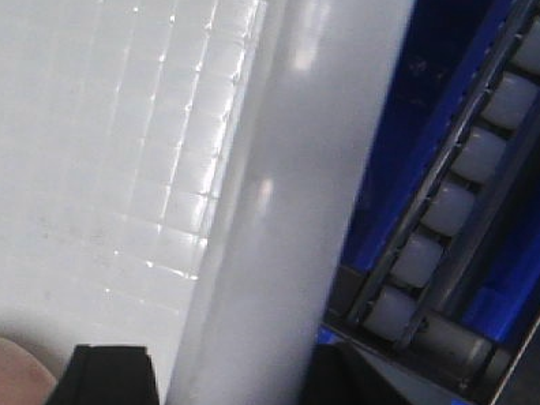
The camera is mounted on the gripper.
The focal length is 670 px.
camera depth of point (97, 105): 30 cm
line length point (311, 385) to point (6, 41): 27 cm
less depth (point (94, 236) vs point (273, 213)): Point (273, 213)
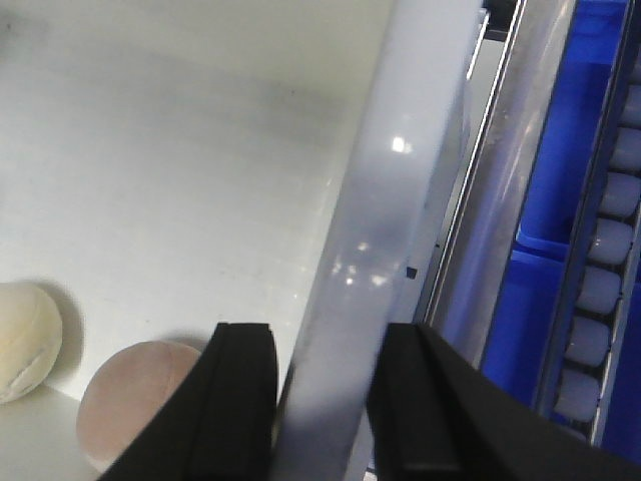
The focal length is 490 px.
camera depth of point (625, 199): 35 cm
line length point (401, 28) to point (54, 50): 36 cm
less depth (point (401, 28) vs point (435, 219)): Point (401, 28)
